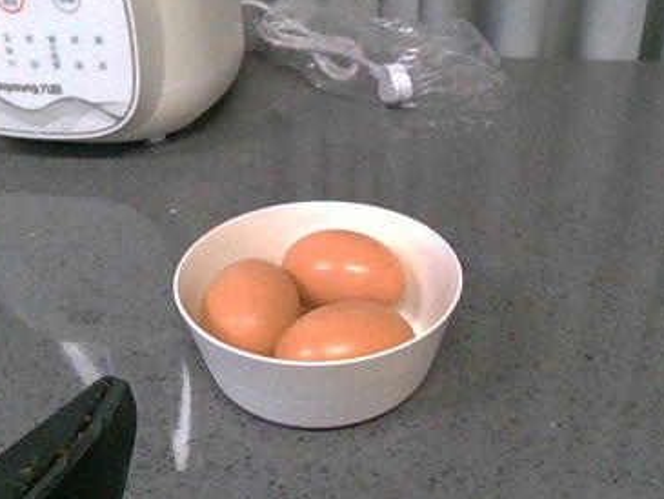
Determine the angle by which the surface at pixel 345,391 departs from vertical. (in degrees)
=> 16
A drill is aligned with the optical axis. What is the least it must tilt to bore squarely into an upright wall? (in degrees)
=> 32
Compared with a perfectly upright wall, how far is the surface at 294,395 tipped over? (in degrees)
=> 16
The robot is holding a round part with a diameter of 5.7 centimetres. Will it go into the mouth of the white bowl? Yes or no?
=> Yes.
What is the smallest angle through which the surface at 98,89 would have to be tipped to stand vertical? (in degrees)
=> 1
